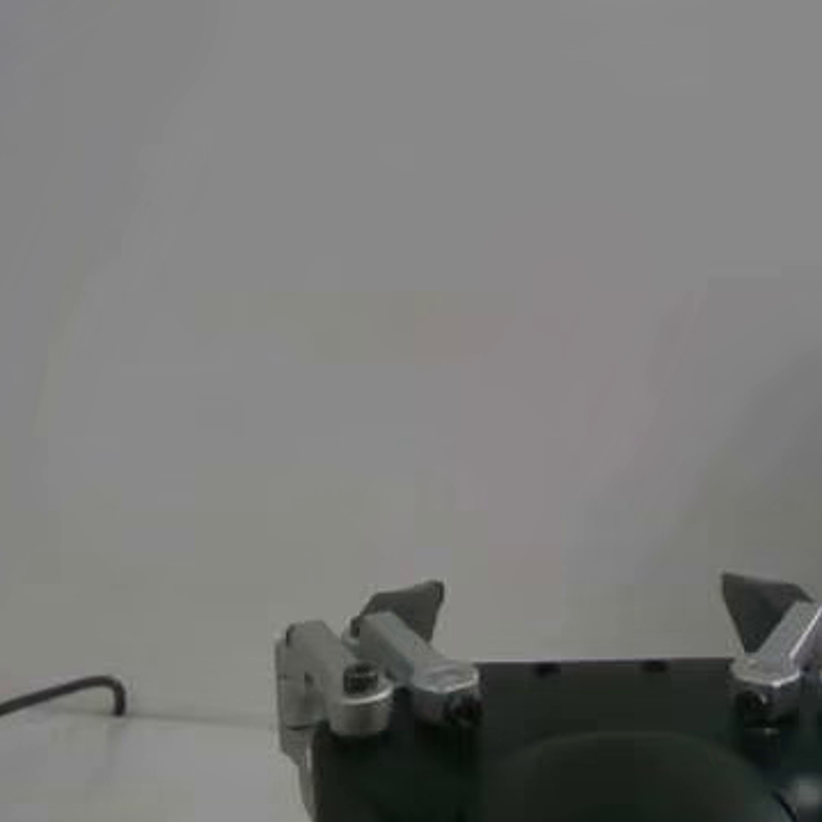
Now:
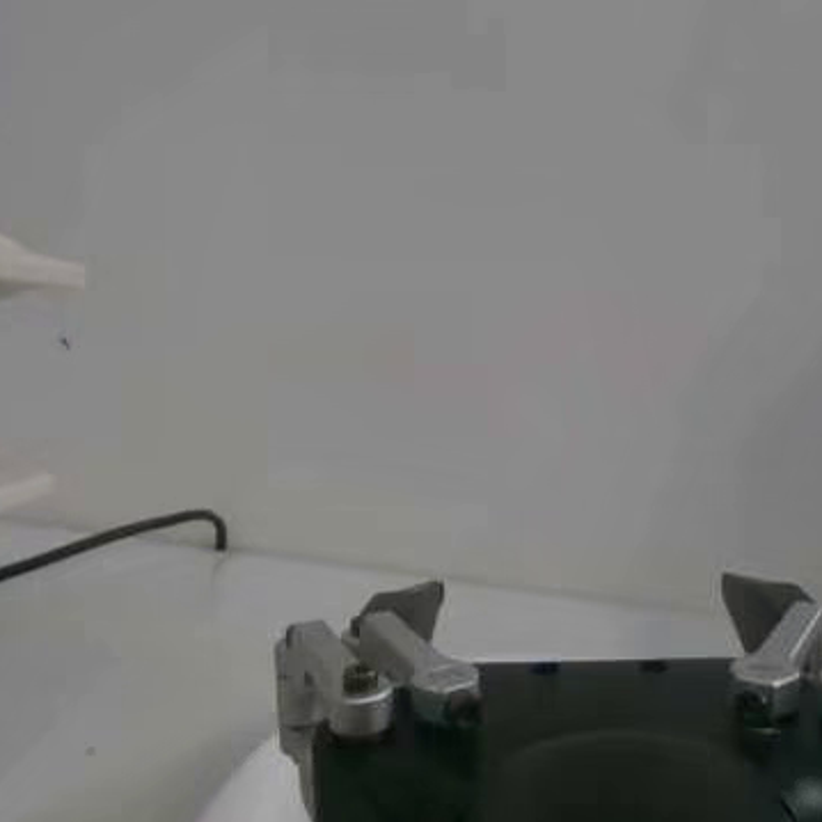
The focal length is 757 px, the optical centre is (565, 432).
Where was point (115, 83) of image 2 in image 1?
[38, 277]
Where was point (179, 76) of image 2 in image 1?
[99, 270]
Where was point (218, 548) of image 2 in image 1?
[116, 714]
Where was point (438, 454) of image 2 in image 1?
[341, 607]
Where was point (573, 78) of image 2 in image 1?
[460, 264]
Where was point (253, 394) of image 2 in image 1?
[158, 558]
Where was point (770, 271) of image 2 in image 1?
[646, 423]
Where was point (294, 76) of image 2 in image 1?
[206, 267]
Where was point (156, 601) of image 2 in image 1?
[44, 774]
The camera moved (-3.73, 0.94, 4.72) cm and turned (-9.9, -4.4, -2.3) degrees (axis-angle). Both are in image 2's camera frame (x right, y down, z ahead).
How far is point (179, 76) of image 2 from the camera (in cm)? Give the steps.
Same point in image 1: (99, 270)
Lens distortion: small
Without the rotation = (99, 270) rotated by (9.9, 4.4, 2.3) degrees = (162, 119)
Shift in y = 119 - 76 = 43 px
Pixels from centre = 119 - 432 = -313 px
Depth = (focal length * move down - pixels from centre * move ahead) / shift = (757 * 0.94 - (-313) * 4.72) / 43 = (711.58 - (-1477.36)) / 43 = 2188.94 / 43 = 50.9 cm
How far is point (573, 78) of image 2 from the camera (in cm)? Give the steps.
Same point in image 1: (460, 264)
Lens distortion: small
Without the rotation = (460, 264) rotated by (9.9, 4.4, 2.3) degrees = (525, 118)
Shift in x = 525 - 573 = -48 px
Pixels from centre = 525 - 565 = -40 px
Depth = (focal length * move right - pixels from centre * move ahead) / shift = (757 * (-3.73) - (-40) * 4.72) / (-48) = (-2823.61 - (-188.8)) / (-48) = -2634.81 / (-48) = 54.9 cm
